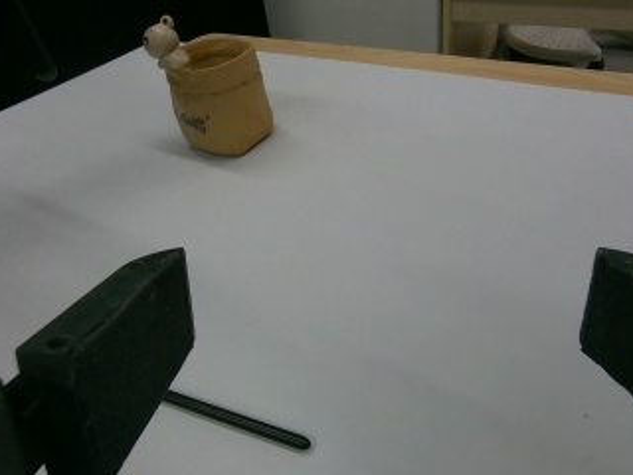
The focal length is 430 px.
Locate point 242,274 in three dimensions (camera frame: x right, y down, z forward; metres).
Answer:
(-0.045, 0.023, 0.268)

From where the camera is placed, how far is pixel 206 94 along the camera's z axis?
1.101 ft

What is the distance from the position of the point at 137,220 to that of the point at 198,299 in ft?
0.35

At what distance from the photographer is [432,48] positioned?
1.46 metres

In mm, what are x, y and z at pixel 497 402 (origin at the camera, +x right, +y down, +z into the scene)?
(79, 72, 182)

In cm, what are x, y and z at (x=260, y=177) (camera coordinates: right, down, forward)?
(-4.4, -4.8, 34.4)

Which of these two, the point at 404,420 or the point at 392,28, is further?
the point at 392,28

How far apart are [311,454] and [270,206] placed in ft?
0.58

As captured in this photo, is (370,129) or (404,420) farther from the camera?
(370,129)

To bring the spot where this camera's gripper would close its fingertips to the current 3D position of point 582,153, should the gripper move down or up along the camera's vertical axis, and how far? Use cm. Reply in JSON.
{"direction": "up", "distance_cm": 6.8}

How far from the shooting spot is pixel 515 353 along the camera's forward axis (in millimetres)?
197

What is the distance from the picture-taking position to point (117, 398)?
0.07 m

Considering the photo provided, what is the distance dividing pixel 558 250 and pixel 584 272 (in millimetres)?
19

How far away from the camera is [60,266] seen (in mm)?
304

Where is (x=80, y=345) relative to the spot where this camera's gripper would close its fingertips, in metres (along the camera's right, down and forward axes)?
(-0.049, 0.008, -0.051)

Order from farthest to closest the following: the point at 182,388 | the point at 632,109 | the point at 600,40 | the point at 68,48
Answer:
the point at 600,40, the point at 68,48, the point at 632,109, the point at 182,388

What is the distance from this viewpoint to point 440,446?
0.17 meters

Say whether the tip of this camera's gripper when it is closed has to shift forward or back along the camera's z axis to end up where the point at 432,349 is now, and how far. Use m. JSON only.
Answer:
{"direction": "forward", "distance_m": 0.096}

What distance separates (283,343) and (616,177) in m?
0.24

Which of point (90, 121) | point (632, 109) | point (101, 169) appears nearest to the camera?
point (632, 109)

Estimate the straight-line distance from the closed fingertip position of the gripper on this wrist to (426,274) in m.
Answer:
0.14

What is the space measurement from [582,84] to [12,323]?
0.51 m

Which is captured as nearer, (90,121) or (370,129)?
(370,129)

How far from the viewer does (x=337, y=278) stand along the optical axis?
0.25 meters

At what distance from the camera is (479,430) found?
0.17 meters

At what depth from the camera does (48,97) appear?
22.03 inches

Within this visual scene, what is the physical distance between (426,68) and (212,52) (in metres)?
0.25
